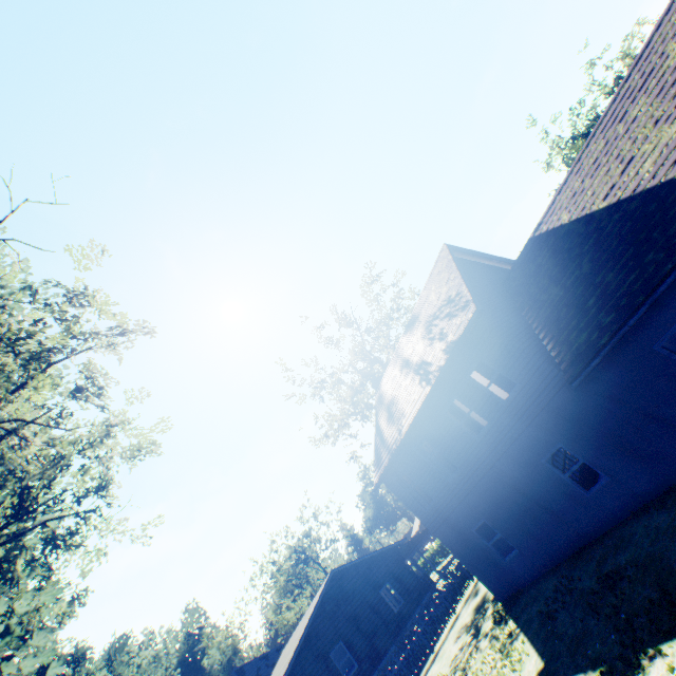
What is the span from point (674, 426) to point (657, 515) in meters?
2.41

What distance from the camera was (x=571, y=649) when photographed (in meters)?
8.07

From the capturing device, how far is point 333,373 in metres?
30.2

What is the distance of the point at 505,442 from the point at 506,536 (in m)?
4.16

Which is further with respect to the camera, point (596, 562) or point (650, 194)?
point (596, 562)

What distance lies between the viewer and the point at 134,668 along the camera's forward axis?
7438cm

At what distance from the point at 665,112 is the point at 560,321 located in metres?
6.26

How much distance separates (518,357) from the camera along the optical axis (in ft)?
36.9

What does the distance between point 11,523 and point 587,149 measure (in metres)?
21.7

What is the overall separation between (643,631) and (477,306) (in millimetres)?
8549

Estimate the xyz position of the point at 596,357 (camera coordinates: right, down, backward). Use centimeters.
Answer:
(734, 56, -960)

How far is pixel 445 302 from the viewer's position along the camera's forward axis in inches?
579

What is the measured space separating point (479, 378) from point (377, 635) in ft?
60.1

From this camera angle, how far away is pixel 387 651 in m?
21.5

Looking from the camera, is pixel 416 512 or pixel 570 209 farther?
pixel 416 512

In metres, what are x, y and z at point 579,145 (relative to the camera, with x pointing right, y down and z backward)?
(24.59, -19.64, -34.44)

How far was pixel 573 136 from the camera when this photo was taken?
3372cm

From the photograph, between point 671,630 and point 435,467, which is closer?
point 671,630

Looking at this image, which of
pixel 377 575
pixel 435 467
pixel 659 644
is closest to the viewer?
pixel 659 644

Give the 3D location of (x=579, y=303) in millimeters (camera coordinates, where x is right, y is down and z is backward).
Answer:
(7592, -1080, -10633)

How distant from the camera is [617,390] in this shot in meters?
9.60

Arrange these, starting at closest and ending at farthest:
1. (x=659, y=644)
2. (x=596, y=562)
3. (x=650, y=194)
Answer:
(x=659, y=644), (x=650, y=194), (x=596, y=562)

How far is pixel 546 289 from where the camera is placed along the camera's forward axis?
12.4 metres
